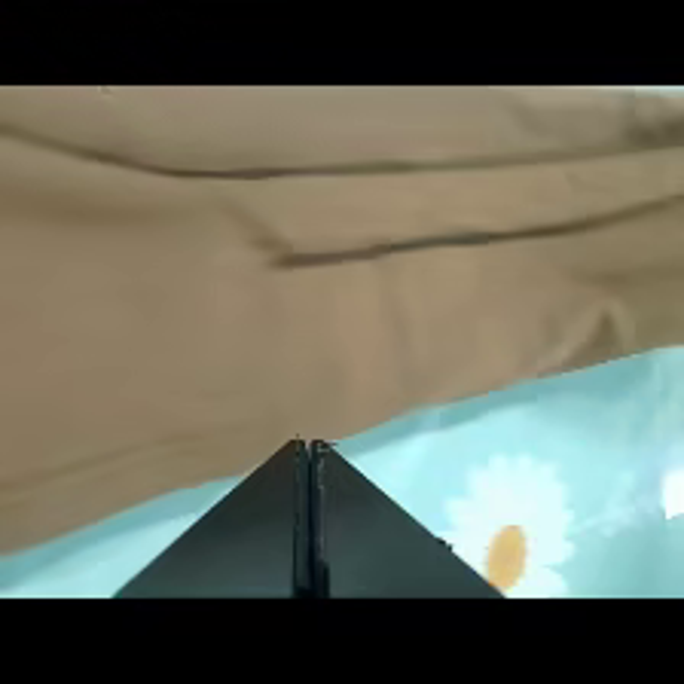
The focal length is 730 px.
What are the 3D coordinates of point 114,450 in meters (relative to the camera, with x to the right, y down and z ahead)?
(-0.079, 0.037, 0.284)

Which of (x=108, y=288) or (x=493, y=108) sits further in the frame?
(x=493, y=108)

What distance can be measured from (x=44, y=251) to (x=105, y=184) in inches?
1.36

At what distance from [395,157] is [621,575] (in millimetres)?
323

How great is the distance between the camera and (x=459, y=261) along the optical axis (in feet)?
1.266

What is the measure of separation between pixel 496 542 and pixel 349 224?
0.658ft

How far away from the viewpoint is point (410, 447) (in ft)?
1.224

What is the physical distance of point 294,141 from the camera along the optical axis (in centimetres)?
32.3

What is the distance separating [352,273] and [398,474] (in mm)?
105

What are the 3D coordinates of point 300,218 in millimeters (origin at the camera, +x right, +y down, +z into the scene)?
(-8, -61, 327)

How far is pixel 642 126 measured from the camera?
474 mm

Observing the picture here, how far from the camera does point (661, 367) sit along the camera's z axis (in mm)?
504

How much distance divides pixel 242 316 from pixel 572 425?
24.0 cm

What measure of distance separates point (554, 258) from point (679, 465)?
20.5 centimetres

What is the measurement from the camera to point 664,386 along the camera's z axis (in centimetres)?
50.7

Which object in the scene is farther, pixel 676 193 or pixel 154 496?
pixel 676 193

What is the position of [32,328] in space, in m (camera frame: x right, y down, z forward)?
(-0.103, -0.009, 0.264)

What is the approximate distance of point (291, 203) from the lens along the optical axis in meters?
0.324

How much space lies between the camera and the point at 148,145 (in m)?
0.284

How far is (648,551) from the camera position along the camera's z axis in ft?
1.668
